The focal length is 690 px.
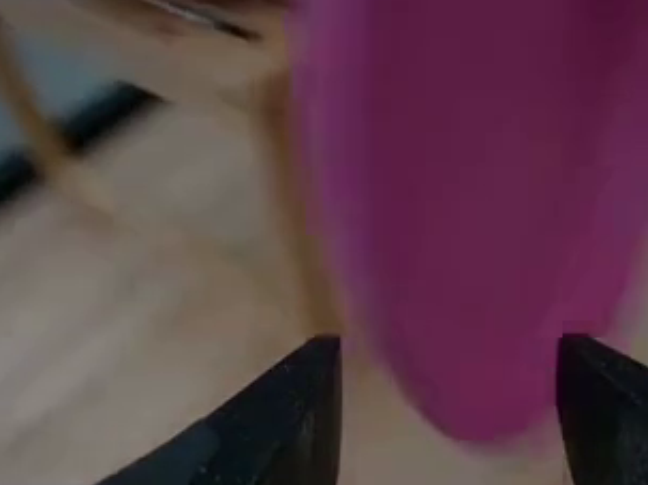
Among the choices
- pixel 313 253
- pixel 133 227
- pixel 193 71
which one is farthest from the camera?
pixel 133 227

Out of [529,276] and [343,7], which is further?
[529,276]

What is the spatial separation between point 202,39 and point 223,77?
2.6 centimetres

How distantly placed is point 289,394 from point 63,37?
27.3cm

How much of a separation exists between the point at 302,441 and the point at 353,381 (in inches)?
10.91

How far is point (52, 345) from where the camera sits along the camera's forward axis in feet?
1.276

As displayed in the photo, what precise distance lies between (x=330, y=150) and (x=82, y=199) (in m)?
0.396

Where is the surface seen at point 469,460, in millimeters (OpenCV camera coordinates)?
(67, 100, 311)

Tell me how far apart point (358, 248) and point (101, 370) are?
0.970ft

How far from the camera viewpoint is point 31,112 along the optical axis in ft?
1.494

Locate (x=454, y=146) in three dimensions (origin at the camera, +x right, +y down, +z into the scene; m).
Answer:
(0.026, -0.019, 0.137)

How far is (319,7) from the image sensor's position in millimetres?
97

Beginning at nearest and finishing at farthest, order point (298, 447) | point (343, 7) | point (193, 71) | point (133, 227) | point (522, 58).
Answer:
1. point (298, 447)
2. point (343, 7)
3. point (522, 58)
4. point (193, 71)
5. point (133, 227)

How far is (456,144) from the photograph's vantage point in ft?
0.453

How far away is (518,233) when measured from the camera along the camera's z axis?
0.538 ft

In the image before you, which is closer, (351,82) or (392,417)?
(351,82)

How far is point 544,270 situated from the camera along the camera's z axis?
0.175 meters

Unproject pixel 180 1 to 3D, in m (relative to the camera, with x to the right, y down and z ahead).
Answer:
(-0.053, -0.091, 0.270)

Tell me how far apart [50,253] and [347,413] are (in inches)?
8.56

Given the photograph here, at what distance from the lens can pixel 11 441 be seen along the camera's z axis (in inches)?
13.80

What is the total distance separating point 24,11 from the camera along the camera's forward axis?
32.1 cm

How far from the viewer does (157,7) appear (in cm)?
27.8

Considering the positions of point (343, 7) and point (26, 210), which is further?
point (26, 210)
